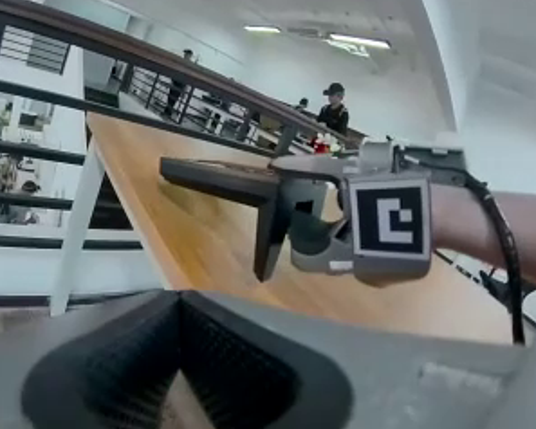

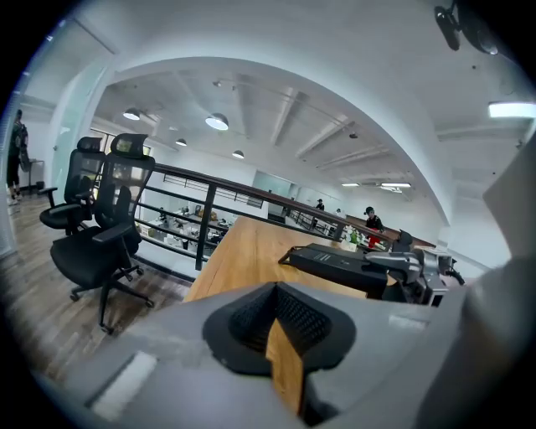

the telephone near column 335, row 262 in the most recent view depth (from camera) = 8.7 in
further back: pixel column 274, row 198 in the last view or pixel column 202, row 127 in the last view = pixel column 202, row 127 in the last view
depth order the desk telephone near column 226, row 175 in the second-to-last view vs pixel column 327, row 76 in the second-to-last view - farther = pixel column 327, row 76 in the second-to-last view
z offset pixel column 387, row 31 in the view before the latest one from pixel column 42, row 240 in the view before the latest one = 128.9 in
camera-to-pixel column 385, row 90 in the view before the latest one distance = 197.0 in
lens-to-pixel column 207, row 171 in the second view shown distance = 191.9 in
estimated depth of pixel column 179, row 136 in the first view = 31.3 in
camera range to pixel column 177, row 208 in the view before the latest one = 15.6 in
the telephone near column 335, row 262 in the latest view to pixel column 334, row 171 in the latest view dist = 252.6 in
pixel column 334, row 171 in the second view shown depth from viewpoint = 214.4 in
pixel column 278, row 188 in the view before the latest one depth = 10.9 in
